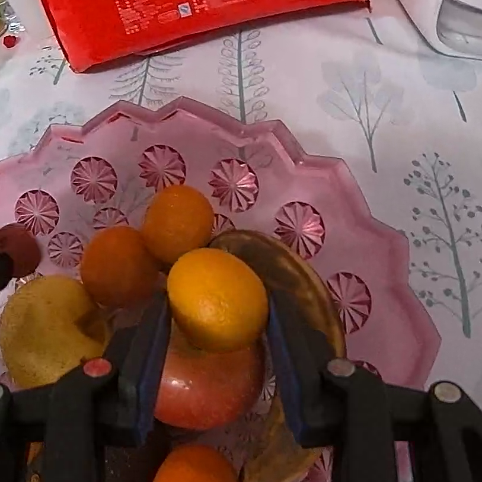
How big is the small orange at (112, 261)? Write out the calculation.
Real span ≈ 4.2 cm
Opposite edges: (96, 234), (137, 302)
Span in the image = √((137 − 96)² + (302 − 234)²) = 79 px
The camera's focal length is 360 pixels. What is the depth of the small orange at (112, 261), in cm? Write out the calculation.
Depth = focal length × real span / span in the image = 360 × 4.2 / 79 = 19.1 cm
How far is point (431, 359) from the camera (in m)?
0.117
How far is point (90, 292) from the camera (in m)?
0.178
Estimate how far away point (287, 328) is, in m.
0.096
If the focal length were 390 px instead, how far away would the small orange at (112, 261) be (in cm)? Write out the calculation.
Depth = focal length × real span / span in the image = 390 × 4.2 / 79 = 20.7 cm
